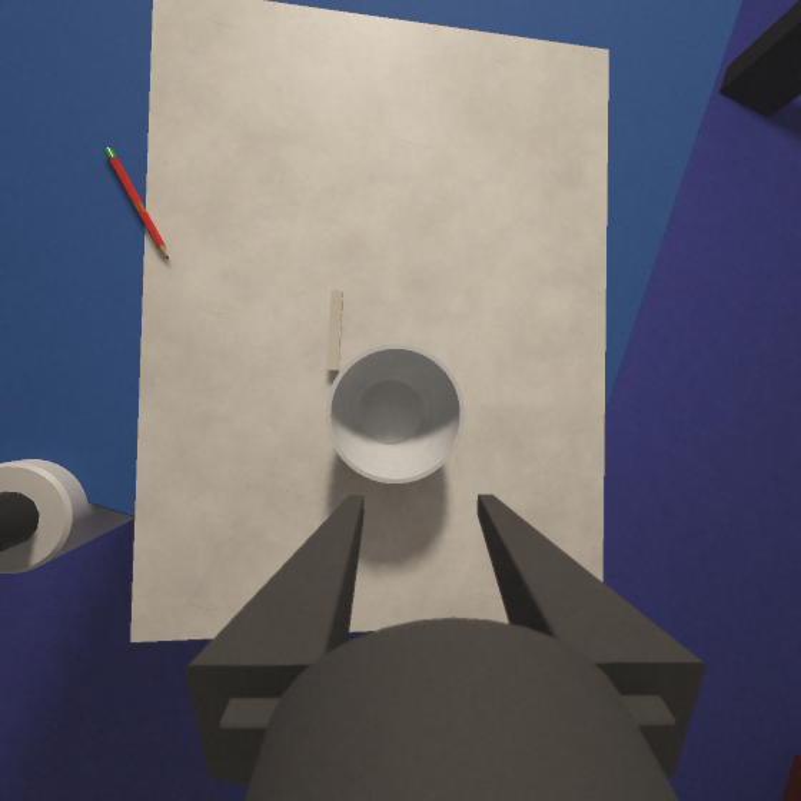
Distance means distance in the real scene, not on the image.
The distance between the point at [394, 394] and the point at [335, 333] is 7.7 cm.
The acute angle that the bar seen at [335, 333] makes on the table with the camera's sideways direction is 87 degrees.
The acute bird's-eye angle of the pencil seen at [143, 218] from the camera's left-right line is 62 degrees.
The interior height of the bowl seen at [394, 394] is 5.0 cm.
